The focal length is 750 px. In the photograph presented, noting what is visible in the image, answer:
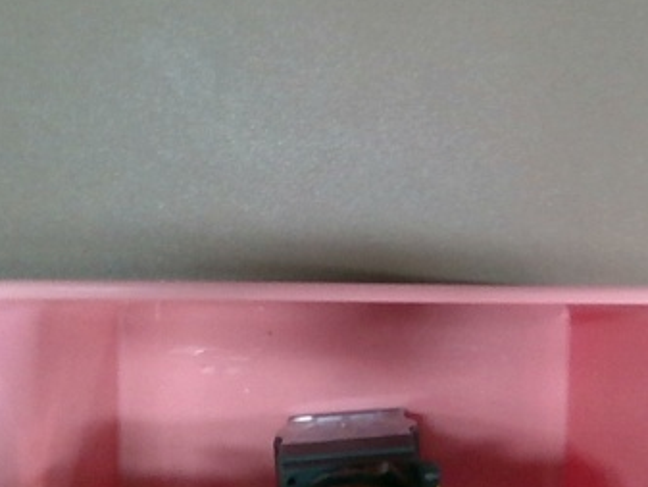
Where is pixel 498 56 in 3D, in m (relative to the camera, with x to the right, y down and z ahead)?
(0.050, -0.053, 0.206)

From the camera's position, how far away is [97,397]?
0.195 metres

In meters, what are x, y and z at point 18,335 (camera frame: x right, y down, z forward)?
(-0.060, 0.018, 0.157)

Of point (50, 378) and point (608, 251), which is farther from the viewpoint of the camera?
point (608, 251)

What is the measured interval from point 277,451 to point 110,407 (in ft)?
0.162

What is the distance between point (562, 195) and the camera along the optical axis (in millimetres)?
208

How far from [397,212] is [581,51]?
0.070 metres

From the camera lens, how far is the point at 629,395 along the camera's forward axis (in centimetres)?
17.2

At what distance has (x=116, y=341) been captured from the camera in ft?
0.682

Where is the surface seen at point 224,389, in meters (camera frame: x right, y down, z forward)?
(-0.027, 0.040, 0.211)

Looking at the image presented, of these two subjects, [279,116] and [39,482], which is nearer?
[39,482]

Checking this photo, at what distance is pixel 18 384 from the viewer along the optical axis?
0.156 m

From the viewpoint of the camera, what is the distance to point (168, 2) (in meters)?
0.208

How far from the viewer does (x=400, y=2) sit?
0.677 feet

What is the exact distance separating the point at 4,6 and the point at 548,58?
0.484 ft

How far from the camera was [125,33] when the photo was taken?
208mm

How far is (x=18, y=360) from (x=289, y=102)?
95 mm

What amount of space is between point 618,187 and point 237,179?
0.108 meters

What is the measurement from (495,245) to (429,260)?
19mm

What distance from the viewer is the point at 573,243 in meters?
0.208

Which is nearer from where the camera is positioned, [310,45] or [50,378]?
[50,378]
